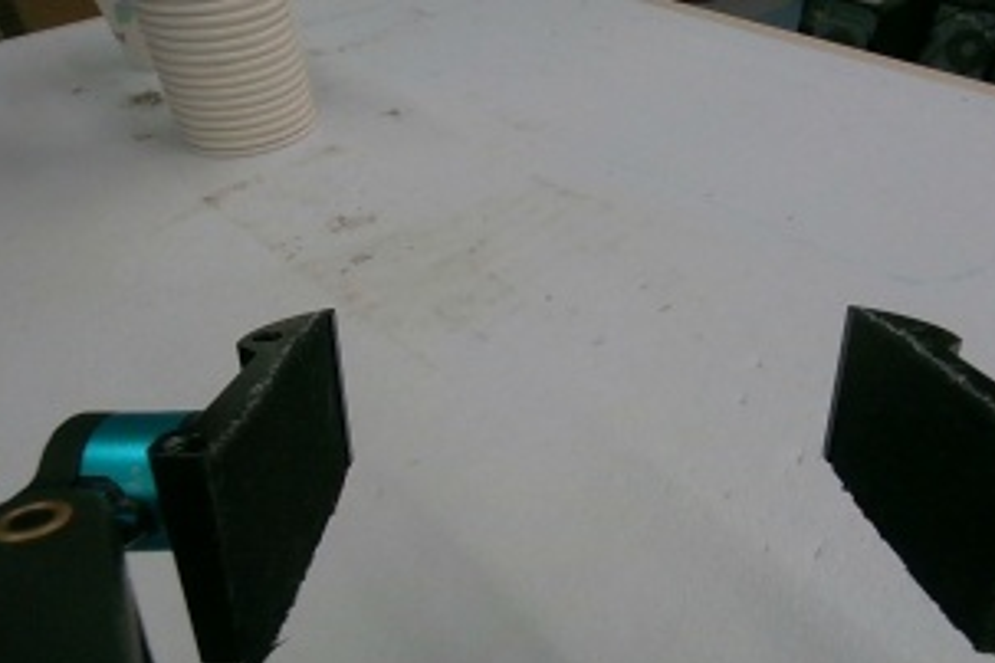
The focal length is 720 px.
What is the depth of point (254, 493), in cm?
8.5
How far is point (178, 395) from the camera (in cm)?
24.3
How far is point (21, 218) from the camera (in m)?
0.33
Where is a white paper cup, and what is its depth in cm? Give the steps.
Position in the image: (224, 41)
Opposite edges: (161, 84), (299, 56)
Size in pixels = sqrt((299 - 161)**2 + (84 - 56)**2) = 141 px
True size ~ 7.0 cm
Depth = focal length * true size / size in pixels = 720 * 7.0 / 141 = 35.7 cm
